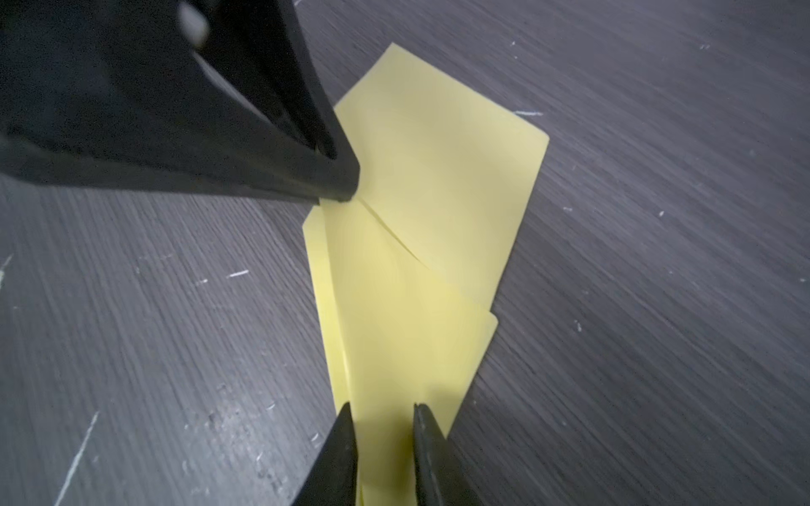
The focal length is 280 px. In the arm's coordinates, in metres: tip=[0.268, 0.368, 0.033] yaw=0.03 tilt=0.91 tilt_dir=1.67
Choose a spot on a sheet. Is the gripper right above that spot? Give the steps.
Sheet: pixel (416, 306)
Where the gripper would land: (389, 414)
Error right in the picture ≈ 0.012 m
Error up in the picture ≈ 0.039 m
Picture right, in the arm's axes = (cos(yaw), sin(yaw)) = (cos(0.03), sin(0.03)) = (1.000, 0.030)
Picture up, in the arm's axes = (-sin(yaw), cos(yaw)) = (-0.030, 1.000)
Move = error right × picture right + error up × picture up = 0.012 × (1.000, 0.030) + 0.039 × (-0.030, 1.000) = (0.011, 0.039) m
New position = tip + move = (0.268, 0.368) + (0.011, 0.039) = (0.279, 0.407) m
Length of the move = √(0.011² + 0.039²) = 0.041 m
Lined up (within 0.02 m)? 0.041 ≥ 0.02, so no
